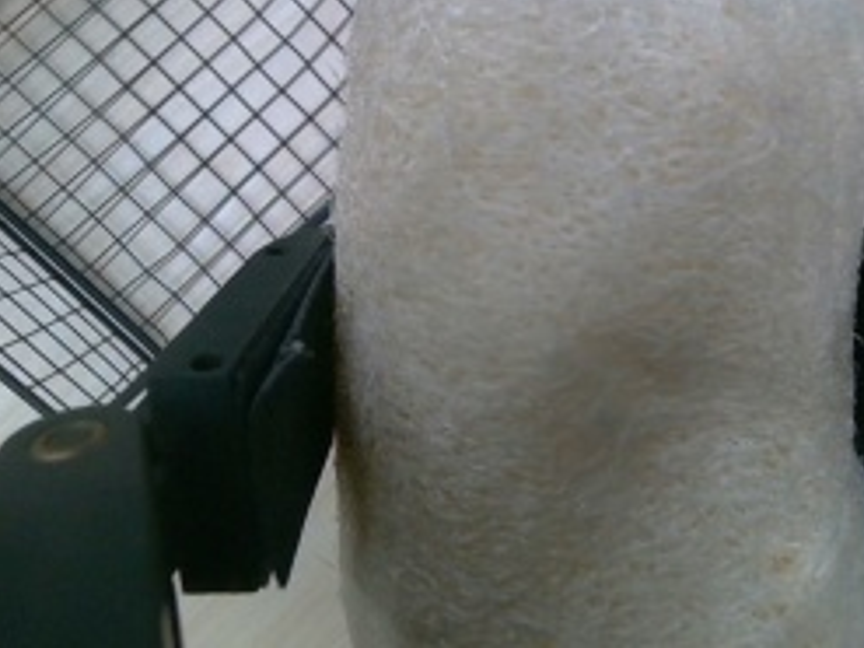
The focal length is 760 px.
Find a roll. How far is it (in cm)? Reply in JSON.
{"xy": [603, 316], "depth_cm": 6.9}
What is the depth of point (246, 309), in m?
0.076
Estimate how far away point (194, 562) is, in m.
0.067
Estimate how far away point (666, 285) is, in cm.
6.9
